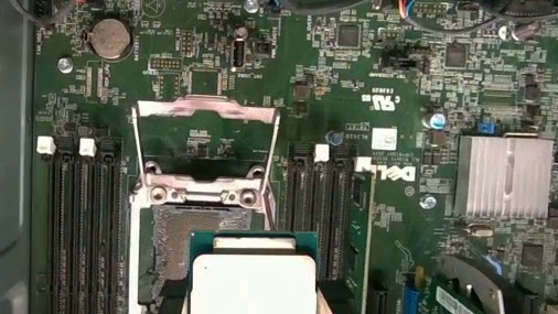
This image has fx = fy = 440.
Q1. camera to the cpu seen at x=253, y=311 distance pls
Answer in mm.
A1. around 143 mm

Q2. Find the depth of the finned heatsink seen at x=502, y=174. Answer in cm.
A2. around 22.6 cm

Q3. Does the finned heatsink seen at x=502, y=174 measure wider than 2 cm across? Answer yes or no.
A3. yes

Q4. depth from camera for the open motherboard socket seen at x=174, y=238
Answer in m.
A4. around 0.231 m

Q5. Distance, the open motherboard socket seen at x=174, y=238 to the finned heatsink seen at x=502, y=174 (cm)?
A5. around 17.5 cm

